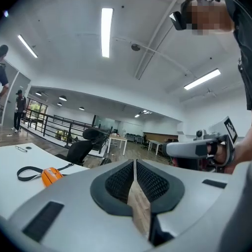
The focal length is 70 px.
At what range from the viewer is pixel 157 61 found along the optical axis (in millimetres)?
1745

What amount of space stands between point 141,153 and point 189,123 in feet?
9.915

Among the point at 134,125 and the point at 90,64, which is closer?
the point at 90,64

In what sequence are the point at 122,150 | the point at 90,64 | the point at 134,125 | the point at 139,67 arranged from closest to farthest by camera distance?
the point at 139,67 → the point at 90,64 → the point at 122,150 → the point at 134,125

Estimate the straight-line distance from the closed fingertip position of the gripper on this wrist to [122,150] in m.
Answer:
4.085

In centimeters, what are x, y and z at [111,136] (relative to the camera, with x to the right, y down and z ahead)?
(-68.2, 49.5, 344.8)

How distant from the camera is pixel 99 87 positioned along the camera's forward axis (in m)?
2.614

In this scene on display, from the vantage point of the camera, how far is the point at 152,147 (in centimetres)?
564.0

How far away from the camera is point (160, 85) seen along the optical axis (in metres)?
2.743

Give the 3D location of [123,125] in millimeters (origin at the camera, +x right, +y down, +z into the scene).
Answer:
(-205, -19, 5528)

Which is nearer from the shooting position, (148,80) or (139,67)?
(139,67)

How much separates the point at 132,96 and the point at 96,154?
2549mm

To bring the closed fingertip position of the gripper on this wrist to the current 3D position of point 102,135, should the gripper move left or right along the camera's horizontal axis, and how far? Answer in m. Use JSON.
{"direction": "left", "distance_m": 0.274}

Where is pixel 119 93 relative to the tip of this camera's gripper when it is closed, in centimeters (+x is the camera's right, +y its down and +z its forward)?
(-27.7, -130.9, 260.4)

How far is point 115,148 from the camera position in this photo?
4.074 metres

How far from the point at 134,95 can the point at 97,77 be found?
1707mm

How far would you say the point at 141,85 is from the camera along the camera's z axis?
113.31 inches

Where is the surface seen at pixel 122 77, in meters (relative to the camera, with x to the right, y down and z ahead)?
(-0.177, -2.059, 2.776)

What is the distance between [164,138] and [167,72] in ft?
13.096

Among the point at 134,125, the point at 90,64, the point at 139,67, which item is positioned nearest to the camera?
the point at 139,67

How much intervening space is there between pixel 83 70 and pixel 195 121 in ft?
17.808

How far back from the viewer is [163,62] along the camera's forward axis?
5.528 feet

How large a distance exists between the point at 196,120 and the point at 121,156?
3.689m

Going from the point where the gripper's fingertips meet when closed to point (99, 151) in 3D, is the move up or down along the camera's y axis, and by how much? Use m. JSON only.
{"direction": "down", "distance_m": 0.893}

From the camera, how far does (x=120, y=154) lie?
3415mm

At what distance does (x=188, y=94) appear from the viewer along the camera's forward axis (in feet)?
8.123
